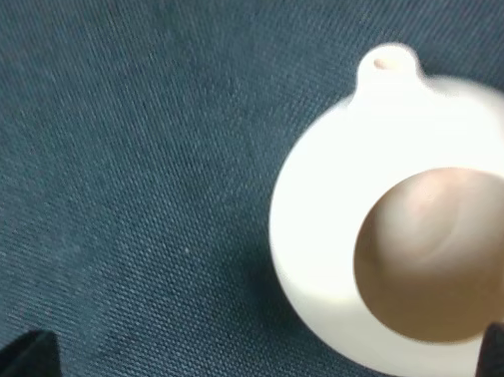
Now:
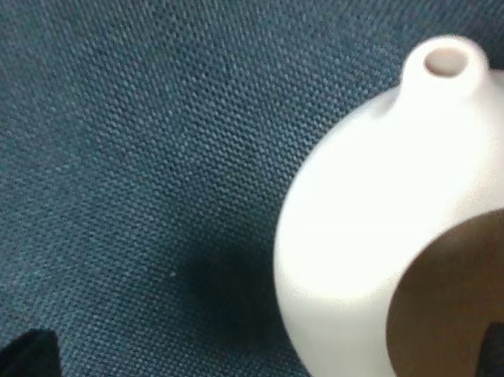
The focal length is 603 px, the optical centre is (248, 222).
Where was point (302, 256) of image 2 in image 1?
[289, 216]
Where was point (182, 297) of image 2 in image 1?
[194, 271]
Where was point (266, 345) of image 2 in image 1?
[265, 312]
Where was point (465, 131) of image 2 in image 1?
[404, 111]
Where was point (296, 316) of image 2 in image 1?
[286, 265]
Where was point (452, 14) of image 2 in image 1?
[408, 37]
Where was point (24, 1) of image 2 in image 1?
[73, 29]
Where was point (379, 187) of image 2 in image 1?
[344, 155]
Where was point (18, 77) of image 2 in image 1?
[66, 89]
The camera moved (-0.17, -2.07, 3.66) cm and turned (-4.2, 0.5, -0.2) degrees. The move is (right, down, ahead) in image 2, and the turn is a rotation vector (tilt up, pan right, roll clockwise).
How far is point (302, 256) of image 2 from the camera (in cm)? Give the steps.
Same point in image 1: (289, 216)
Lens distortion: small
With the camera's turn undone = (289, 216) rotated by (4.2, -0.5, 0.2) degrees = (284, 172)
Shift in y = 172 - 256 = -84 px
Pixels from centre = 172 - 222 = -50 px
Depth = (focal length * move down - pixels from centre * move ahead) / shift = (603 * (-2.07) - (-50) * 3.66) / (-84) = (-1248.21 - (-183)) / (-84) = -1065.21 / (-84) = 12.7 cm
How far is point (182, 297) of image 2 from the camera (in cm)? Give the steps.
Same point in image 1: (194, 271)
Lens distortion: small
With the camera's turn undone = (194, 271) rotated by (4.2, -0.5, 0.2) degrees = (189, 227)
Shift in y = 227 - 297 = -70 px
Pixels from centre = 227 - 222 = 5 px
Depth = (focal length * move down - pixels from centre * move ahead) / shift = (603 * (-2.07) - 5 * 3.66) / (-70) = (-1248.21 - 18.3) / (-70) = -1266.51 / (-70) = 18.1 cm
